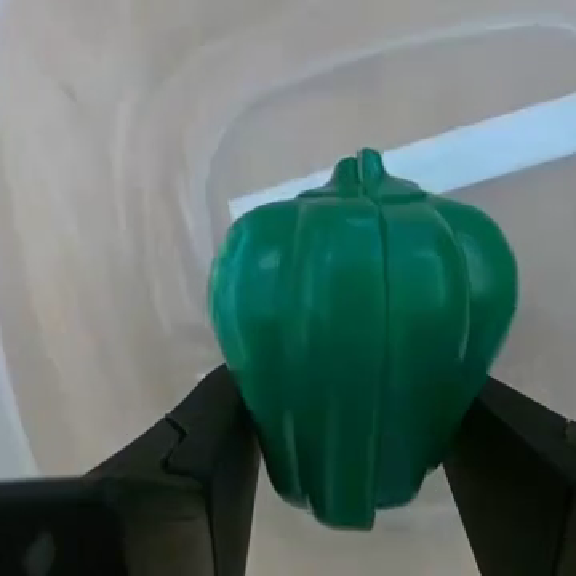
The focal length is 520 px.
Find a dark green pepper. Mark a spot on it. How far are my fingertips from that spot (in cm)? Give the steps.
Where the fingertips would meet: pixel (359, 382), depth ≈ 11.0 cm
Dark green pepper: pixel (365, 327), depth ≈ 7.1 cm
Ahead = object depth - fingertip depth = 7.1 - 11.0 = -3.9 cm
Right of the fingertips ≈ -0.3 cm
Down from the fingertips ≈ -1.4 cm
Total distance = sqrt(ahead^2 + right^2 + down^2) = sqrt((-3.9)^2 + (-0.3)^2 + (-1.4)^2) = 4.2 cm
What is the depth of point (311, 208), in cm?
7.7
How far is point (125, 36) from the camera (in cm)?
12.1
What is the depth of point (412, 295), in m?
0.071
